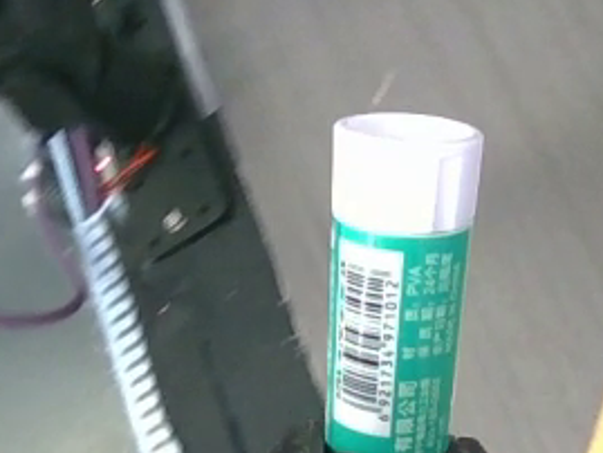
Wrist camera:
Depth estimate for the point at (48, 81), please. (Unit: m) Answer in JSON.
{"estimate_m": 0.479}
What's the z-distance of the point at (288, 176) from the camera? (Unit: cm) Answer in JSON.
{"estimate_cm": 52.4}
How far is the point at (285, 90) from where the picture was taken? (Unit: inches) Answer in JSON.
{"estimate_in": 21.2}
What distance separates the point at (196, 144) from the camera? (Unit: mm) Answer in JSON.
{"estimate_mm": 555}
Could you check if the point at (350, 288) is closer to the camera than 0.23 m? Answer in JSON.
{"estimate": true}
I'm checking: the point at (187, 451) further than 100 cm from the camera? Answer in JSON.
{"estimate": false}
